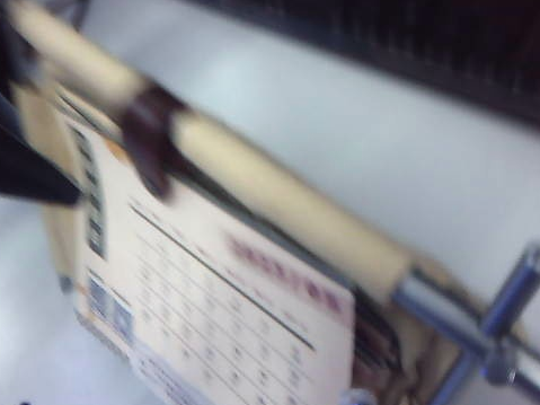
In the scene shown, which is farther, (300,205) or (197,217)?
(197,217)

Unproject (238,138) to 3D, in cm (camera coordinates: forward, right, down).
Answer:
(13.6, -0.8, -1.7)

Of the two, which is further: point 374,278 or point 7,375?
point 7,375

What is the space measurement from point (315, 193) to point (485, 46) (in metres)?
0.209

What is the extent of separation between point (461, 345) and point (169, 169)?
0.304 feet

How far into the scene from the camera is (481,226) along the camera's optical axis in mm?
272

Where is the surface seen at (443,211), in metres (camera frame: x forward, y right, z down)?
(0.280, 0.092, 0.005)

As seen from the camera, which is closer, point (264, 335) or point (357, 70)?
point (264, 335)

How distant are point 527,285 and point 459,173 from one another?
20.2 centimetres

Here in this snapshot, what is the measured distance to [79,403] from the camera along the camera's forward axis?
259 mm

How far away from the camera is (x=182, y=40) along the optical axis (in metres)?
0.386

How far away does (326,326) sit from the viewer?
13.4cm

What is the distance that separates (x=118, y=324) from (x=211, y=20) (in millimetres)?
252

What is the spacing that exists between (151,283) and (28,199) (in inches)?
2.98

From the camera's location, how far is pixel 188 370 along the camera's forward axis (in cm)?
19.7

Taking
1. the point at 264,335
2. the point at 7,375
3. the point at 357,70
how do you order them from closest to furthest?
the point at 264,335 → the point at 7,375 → the point at 357,70

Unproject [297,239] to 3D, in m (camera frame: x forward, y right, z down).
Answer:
(0.127, 0.007, 0.009)

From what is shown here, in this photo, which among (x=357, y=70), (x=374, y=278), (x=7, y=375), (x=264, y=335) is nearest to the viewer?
(x=374, y=278)

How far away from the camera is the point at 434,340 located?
4.96 inches

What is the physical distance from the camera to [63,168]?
21.9cm

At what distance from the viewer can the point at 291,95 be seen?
33.9 centimetres

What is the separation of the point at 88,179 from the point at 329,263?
12.4 centimetres

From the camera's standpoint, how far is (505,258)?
10.27 inches
